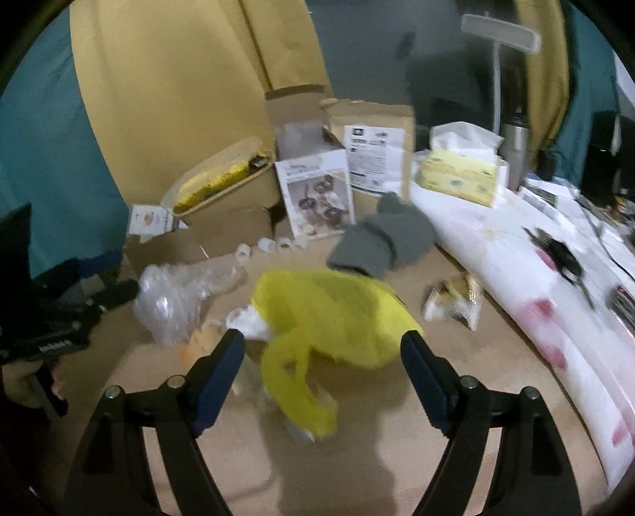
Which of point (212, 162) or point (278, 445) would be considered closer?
point (278, 445)

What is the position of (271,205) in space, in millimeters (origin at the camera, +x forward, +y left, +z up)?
(335, 70, 87)

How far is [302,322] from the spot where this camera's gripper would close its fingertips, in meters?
0.05

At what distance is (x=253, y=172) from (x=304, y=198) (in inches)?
3.10

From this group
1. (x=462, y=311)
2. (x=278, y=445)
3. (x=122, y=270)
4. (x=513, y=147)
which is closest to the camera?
(x=278, y=445)

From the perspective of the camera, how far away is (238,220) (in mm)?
326

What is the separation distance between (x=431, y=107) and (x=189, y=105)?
590 millimetres

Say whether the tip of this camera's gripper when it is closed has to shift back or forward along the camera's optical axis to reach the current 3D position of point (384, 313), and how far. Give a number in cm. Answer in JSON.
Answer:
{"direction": "forward", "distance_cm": 6.6}

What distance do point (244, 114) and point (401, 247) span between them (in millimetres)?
299

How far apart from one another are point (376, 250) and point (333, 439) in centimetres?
19.6

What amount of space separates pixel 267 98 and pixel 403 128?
0.653ft

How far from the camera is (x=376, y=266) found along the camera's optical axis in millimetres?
260

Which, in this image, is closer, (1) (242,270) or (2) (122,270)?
(1) (242,270)

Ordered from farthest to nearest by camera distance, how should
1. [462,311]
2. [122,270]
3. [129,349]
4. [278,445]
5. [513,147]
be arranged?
[122,270]
[513,147]
[129,349]
[462,311]
[278,445]

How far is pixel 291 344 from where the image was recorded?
16.7cm

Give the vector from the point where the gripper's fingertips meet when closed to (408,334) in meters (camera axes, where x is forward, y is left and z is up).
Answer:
(-0.026, -0.039, 0.005)

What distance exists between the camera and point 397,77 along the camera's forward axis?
1.513ft

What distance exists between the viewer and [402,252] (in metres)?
0.26

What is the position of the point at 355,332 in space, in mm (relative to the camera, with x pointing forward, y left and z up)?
(184, -27, -52)

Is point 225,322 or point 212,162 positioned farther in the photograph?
point 212,162

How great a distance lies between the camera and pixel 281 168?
0.28m

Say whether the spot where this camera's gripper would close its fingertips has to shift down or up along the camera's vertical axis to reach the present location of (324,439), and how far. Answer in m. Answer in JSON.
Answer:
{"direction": "down", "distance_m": 0.096}

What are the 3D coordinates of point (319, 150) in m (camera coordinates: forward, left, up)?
(0.294, 0.002, 0.151)

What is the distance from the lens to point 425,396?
0.08m

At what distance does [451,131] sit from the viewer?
0.29 meters

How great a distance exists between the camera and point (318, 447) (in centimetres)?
14.6

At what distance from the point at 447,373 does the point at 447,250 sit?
23.7cm
